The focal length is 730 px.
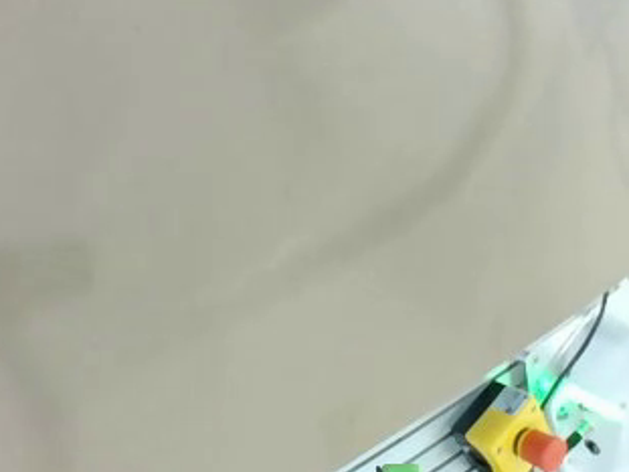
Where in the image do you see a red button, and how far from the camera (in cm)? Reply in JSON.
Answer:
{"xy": [547, 452], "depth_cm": 67.0}

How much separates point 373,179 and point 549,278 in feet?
0.650

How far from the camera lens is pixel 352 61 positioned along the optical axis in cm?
41.7

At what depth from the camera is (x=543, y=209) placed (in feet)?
1.762

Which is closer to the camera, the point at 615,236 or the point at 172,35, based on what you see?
the point at 172,35

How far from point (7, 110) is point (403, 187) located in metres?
0.241

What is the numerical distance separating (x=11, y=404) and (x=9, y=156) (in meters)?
0.121

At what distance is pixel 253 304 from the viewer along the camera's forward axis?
404mm

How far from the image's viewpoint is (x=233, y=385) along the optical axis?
405mm

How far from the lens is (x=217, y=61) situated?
1.211ft

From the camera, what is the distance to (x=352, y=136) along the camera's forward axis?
0.426 meters

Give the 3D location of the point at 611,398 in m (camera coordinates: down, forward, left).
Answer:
(0.171, 0.755, -0.332)

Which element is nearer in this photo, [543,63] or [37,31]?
[37,31]

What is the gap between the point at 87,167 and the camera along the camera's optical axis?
33.8cm

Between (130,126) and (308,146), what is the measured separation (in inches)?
4.14

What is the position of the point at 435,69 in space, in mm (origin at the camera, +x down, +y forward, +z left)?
(-105, 454, -77)

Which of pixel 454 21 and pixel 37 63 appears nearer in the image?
pixel 37 63

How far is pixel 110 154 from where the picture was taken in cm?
34.4
